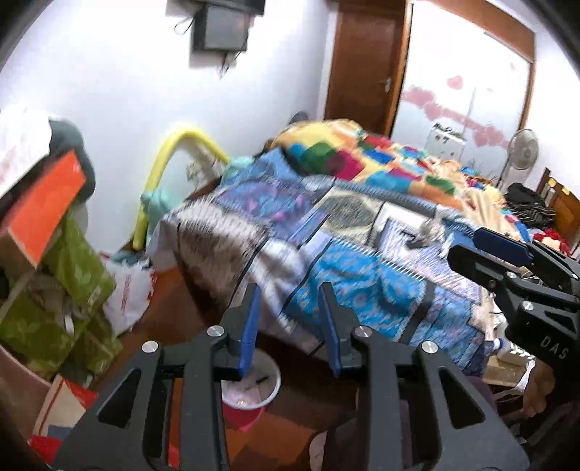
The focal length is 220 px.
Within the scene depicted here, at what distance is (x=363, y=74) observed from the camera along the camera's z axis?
2140 mm

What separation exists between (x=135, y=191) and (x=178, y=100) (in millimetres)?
498

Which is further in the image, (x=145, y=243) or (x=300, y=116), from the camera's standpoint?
(x=300, y=116)

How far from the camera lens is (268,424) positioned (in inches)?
19.80

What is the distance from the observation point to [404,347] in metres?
0.070

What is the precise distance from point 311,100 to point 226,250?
8.496 ft

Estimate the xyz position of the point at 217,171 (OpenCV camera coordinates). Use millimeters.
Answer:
(-487, -416, 1392)

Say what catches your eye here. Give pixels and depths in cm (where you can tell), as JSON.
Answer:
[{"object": "colourful quilt", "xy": [363, 156], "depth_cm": 87.6}, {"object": "orange box", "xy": [44, 203]}, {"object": "white plastic bag", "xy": [127, 294], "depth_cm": 65.1}, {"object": "fan", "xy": [522, 149]}, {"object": "red trash bin", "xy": [250, 395], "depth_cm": 55.2}, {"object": "blue patterned cover", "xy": [363, 254], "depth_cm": 46.9}]

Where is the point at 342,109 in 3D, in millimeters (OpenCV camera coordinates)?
(690, -1639, 2555)

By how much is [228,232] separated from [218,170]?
3.665 feet

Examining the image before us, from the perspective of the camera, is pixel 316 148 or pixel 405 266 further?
pixel 316 148

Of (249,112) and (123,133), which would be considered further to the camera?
(249,112)

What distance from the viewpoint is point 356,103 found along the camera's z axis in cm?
242.3

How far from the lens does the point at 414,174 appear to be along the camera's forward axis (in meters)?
0.776

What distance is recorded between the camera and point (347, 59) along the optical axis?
6.883 ft

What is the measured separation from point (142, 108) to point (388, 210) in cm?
106.9

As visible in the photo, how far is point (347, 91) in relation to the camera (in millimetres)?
2371

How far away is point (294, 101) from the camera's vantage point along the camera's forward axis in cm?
199.9
